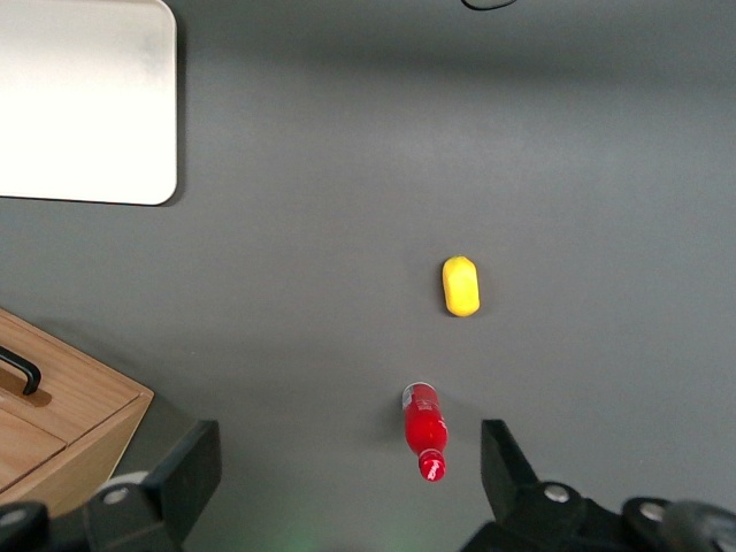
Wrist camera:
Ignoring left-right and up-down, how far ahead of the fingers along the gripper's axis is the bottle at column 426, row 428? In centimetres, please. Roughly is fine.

35 centimetres

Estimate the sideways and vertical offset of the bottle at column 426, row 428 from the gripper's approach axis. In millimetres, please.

70 millimetres right, then 175 millimetres down

